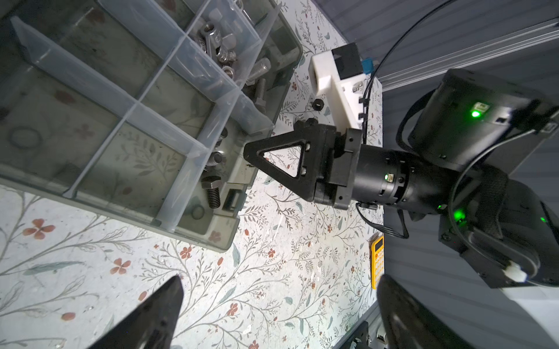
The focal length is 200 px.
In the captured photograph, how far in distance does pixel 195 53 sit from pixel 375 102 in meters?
0.66

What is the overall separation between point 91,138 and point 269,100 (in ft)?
0.68

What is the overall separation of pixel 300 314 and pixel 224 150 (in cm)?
31.2

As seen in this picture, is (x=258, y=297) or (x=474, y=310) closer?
(x=258, y=297)

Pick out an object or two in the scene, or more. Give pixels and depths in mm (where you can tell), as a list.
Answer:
- tablecloth (90, 272): 166 mm
- organizer box (196, 236)

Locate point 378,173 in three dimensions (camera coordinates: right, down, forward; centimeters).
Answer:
(9.1, -0.1, 18.2)

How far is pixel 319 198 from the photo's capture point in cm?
18.1

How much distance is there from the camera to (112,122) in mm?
177

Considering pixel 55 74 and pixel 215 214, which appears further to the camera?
pixel 215 214

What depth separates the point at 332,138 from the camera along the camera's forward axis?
0.18 meters

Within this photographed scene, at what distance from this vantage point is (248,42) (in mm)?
241

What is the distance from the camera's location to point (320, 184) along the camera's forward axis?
180 mm

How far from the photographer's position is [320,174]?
17.8 centimetres

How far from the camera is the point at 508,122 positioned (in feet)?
0.44

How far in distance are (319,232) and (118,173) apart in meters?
0.35

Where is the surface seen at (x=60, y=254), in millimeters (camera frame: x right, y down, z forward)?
(-173, 59, 154)

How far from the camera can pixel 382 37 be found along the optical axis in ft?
1.84

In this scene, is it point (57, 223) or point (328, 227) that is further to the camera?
point (328, 227)
